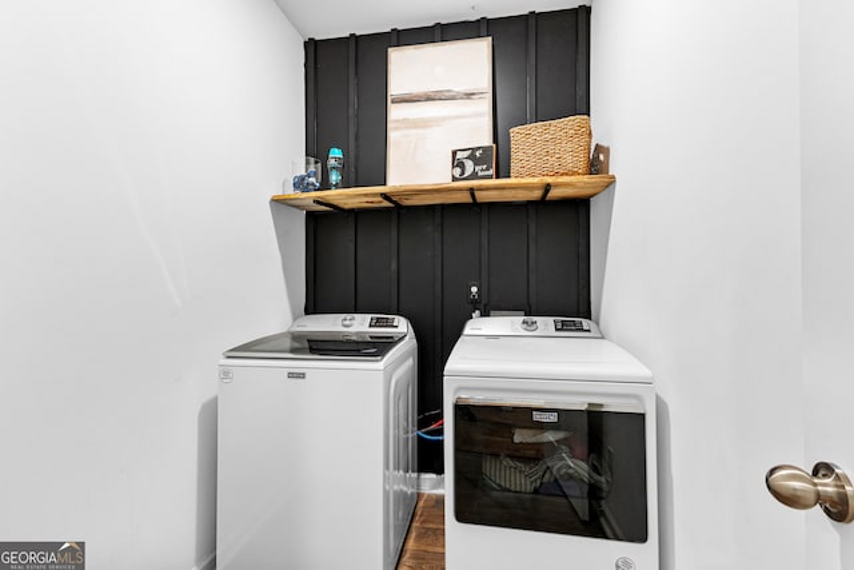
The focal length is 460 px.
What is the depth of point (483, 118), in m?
2.52
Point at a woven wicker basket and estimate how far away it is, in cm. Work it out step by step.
Pixel: (551, 148)
Opposite edges: (510, 156), (590, 139)
Size in pixels = sqrt((590 - 510)^2 + (156 - 139)^2) = 82 px
Physical size ≈ 38.2 cm
Depth = focal length * physical size / size in pixels = 460 * 38.2 / 82 = 214.3 cm
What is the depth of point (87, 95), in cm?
148.1
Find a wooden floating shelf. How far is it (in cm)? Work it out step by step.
Pixel: (450, 192)
Opposite edges: (274, 200), (615, 179)
Size in pixels = sqrt((615 - 274)^2 + (200 - 179)^2) = 342 px
Physical size ≈ 169.9 cm
Depth = focal length * physical size / size in pixels = 460 * 169.9 / 342 = 228.5 cm
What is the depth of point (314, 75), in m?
2.77
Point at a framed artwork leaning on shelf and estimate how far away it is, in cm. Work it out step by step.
Pixel: (437, 107)
Opposite edges: (406, 183), (463, 40)
Size in pixels = sqrt((463 - 406)^2 + (183 - 40)^2) = 154 px
Physical size ≈ 85.9 cm
Depth = focal length * physical size / size in pixels = 460 * 85.9 / 154 = 256.6 cm
